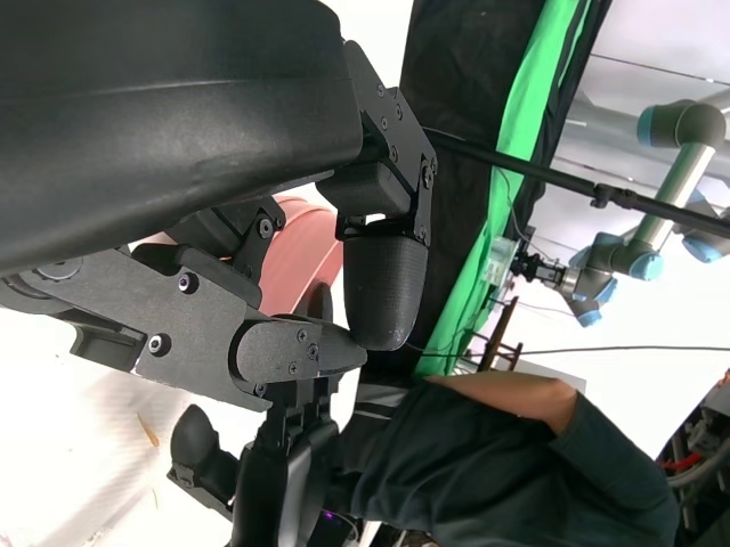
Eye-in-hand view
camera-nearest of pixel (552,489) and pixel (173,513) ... pixel (173,513)
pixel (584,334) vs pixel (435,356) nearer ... pixel (435,356)
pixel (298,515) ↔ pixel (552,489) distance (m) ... 0.729
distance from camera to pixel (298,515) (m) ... 0.256
